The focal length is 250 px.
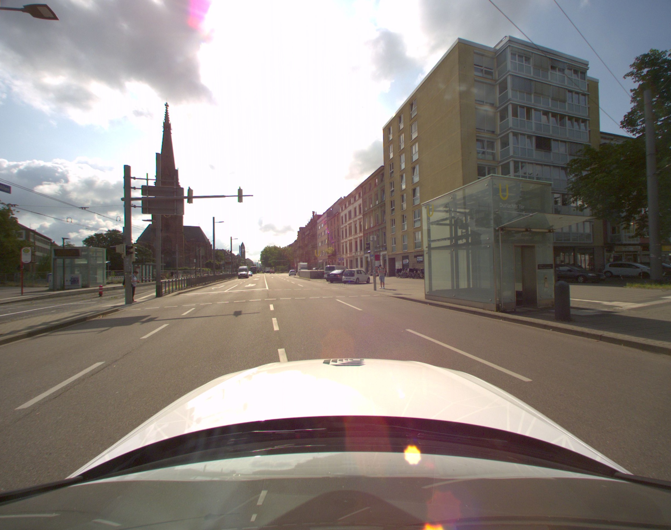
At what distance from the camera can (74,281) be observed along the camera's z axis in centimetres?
2579

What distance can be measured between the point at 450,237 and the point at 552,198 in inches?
1054

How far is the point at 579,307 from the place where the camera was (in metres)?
8.66

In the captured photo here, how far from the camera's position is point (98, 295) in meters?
19.5

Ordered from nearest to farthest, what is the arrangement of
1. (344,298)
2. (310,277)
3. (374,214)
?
1. (344,298)
2. (310,277)
3. (374,214)

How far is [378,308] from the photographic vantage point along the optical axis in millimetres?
9212

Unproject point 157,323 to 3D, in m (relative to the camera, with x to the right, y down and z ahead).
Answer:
(-5.53, 1.78, 7.58)

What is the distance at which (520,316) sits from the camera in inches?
272

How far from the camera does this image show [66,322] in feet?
25.0

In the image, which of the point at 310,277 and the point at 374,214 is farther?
the point at 374,214

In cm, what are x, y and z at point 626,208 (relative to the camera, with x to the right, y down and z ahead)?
(2244, -427, 1971)

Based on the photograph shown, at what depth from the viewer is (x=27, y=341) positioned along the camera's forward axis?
19.4 ft

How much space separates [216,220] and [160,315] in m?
30.5

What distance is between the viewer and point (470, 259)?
8.91 metres

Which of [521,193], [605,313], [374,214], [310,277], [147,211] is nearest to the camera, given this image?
[605,313]

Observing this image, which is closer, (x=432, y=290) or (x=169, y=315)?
(x=169, y=315)

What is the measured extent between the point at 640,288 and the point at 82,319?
77.3ft

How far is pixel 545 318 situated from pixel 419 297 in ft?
17.3

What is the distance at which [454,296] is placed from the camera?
379 inches

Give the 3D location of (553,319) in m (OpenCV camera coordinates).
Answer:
(5.57, 1.43, 6.55)

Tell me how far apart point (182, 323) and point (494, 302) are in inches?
393

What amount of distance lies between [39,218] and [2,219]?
8315 centimetres

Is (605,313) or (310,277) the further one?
(310,277)
